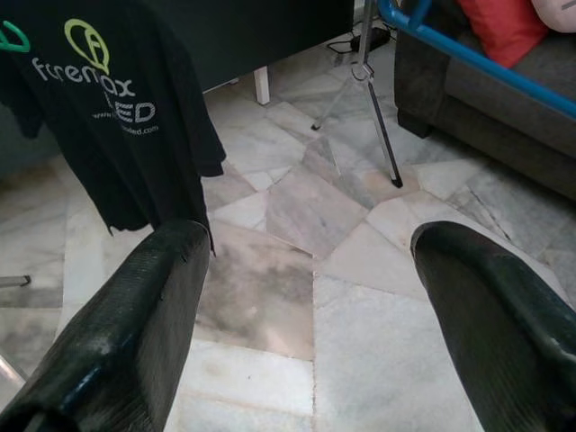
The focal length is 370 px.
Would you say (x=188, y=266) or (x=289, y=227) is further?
(x=289, y=227)

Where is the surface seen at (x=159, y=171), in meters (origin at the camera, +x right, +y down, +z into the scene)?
(-0.233, -0.077, 0.644)

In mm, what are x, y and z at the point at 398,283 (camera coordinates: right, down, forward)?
(267, 170, 914)

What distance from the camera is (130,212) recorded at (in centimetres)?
86.9

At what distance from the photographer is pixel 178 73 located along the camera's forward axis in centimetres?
49.3

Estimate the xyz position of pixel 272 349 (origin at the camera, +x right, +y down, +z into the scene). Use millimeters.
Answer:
(-44, 305, 827)

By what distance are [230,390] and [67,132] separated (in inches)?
23.90

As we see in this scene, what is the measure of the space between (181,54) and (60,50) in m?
0.190

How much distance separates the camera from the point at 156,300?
0.209ft

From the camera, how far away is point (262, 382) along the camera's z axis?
781 mm

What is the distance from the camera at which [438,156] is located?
120.7 cm

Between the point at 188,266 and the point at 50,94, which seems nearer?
the point at 188,266

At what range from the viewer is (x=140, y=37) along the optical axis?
471mm

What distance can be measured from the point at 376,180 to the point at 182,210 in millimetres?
645

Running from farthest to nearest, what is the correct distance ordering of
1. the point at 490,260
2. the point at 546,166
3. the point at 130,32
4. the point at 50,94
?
the point at 546,166 → the point at 50,94 → the point at 130,32 → the point at 490,260

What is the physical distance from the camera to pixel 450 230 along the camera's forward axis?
0.089 m

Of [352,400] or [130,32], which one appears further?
[352,400]

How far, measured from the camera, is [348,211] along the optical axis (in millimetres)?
1070

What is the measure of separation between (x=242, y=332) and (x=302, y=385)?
183mm

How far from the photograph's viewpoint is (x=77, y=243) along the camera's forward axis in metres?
1.058

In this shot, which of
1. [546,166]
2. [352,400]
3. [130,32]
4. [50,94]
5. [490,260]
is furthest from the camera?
[546,166]

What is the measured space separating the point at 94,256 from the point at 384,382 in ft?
2.728

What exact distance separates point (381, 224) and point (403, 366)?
0.390 metres
